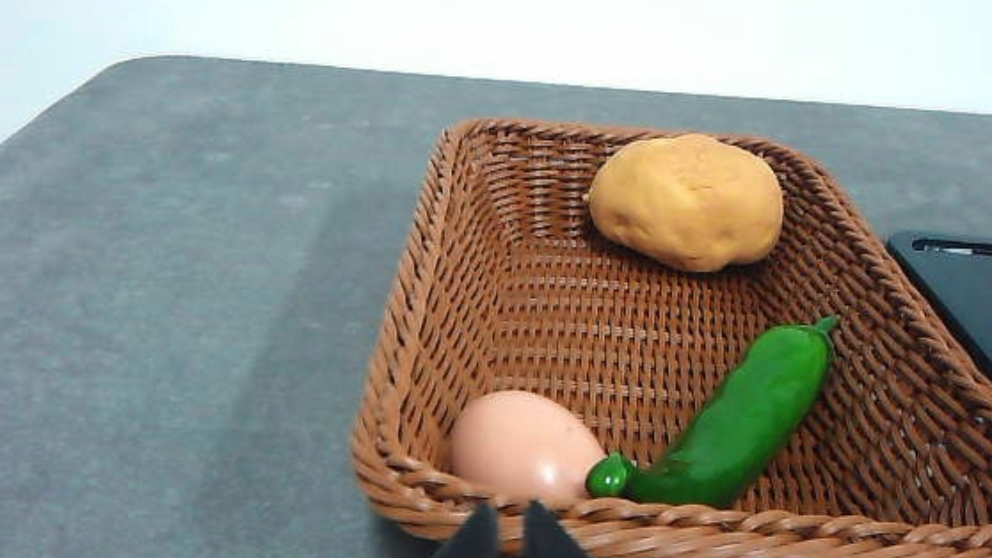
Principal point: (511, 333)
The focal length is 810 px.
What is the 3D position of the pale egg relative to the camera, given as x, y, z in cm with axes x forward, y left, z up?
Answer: (24.0, -0.3, -3.4)
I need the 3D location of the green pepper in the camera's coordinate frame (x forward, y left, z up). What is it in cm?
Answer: (28.2, -8.9, -2.3)
